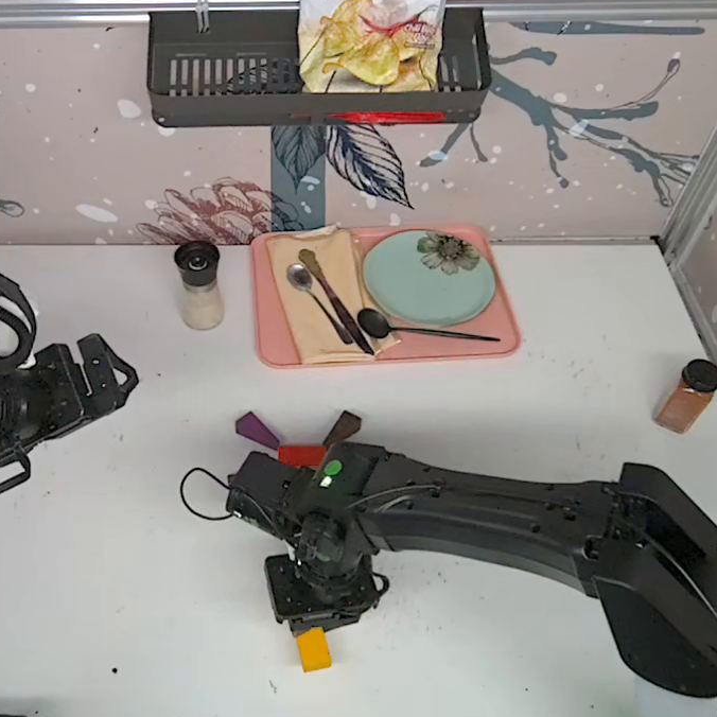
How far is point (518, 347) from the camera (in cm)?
109.7
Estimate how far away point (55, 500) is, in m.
0.963
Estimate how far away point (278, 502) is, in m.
0.667
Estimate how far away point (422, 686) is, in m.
0.827
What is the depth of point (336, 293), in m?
1.163
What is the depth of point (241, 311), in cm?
114.5
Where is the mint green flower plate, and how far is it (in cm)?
(409, 278), 117.4 cm
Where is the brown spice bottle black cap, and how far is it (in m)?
(680, 411), 0.976 m
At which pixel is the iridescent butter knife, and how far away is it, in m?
(361, 339), 1.104 m
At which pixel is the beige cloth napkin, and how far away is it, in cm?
(315, 337), 110.6 cm
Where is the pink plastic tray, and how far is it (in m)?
(348, 296), 1.153 m
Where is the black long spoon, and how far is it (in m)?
(372, 321), 1.108 m
